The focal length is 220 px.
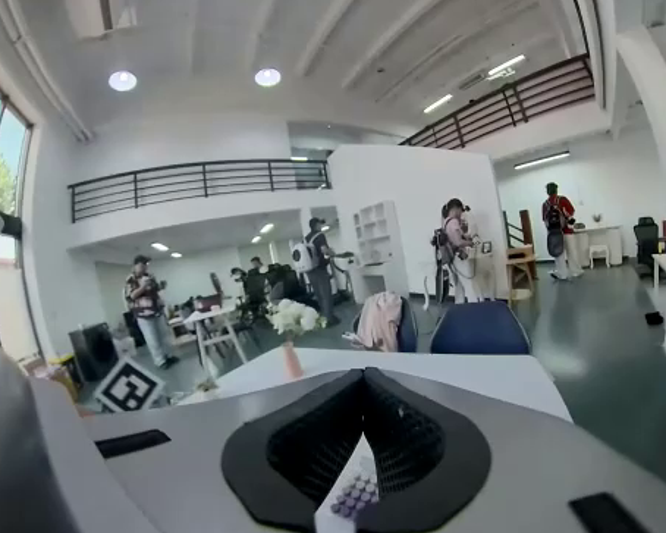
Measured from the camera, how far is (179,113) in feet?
13.713

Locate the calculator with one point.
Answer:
(355, 494)

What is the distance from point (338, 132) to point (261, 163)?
9.792 ft

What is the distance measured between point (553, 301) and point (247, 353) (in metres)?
4.182

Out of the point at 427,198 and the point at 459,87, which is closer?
the point at 427,198

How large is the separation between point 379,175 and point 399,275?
1.948 metres

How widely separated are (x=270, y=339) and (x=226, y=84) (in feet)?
20.090

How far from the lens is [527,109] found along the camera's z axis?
2490mm

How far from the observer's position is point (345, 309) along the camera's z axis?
4.361 m

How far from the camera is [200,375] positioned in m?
2.520

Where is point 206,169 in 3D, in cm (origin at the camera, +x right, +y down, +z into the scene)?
(-285.2, -211.2, 444.5)

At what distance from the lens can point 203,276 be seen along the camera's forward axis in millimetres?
6574

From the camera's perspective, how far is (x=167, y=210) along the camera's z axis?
4.006m

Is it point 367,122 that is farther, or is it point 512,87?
point 367,122

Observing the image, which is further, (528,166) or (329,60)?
(329,60)

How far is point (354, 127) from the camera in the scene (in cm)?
612.2

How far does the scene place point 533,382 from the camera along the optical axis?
0.416 meters

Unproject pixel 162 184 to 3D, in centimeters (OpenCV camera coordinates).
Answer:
(-365.8, -170.0, 403.8)
